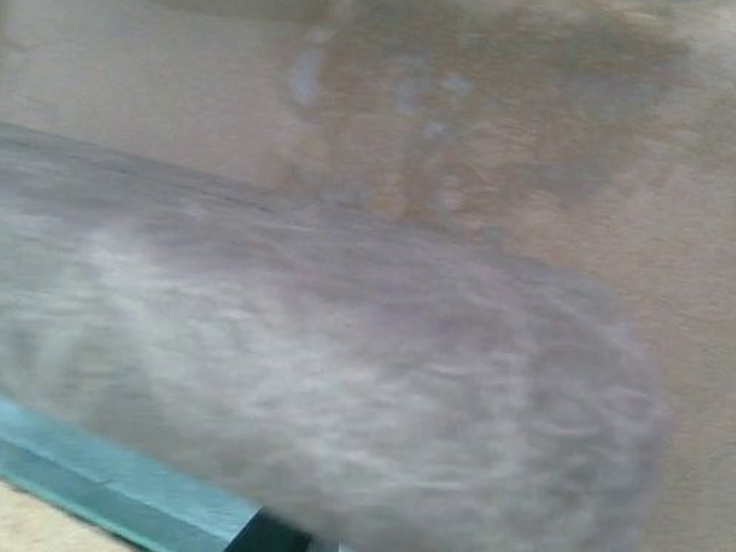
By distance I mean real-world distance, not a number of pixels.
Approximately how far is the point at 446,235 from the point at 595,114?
3.8 centimetres

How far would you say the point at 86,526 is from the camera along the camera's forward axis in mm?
146

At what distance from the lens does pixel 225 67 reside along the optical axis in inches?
5.41

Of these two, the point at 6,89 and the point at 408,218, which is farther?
the point at 6,89

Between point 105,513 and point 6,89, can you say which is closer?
point 105,513

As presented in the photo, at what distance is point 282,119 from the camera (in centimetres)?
13.2

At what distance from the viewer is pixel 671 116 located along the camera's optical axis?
107 millimetres

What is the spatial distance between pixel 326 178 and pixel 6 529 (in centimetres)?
12.8

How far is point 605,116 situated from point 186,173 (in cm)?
9.4

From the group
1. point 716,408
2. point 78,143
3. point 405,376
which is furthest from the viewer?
point 78,143

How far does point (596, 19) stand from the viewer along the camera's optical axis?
11.1cm

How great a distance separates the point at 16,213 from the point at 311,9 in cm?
10.3

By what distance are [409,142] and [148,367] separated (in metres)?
0.091

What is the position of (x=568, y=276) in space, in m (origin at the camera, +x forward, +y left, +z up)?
(0.111, -0.039, 0.000)

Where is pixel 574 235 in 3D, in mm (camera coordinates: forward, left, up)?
(111, -41, 8)

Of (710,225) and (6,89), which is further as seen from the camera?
(6,89)

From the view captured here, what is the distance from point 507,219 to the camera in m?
0.116

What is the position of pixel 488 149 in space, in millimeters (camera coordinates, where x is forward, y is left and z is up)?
(117, -25, 26)

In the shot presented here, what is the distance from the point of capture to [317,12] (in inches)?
5.13

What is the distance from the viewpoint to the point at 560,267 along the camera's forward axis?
0.368ft

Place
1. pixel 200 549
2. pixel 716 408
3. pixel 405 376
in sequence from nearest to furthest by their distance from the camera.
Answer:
pixel 405 376 < pixel 716 408 < pixel 200 549

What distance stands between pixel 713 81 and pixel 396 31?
64 millimetres

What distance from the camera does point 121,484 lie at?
139 mm
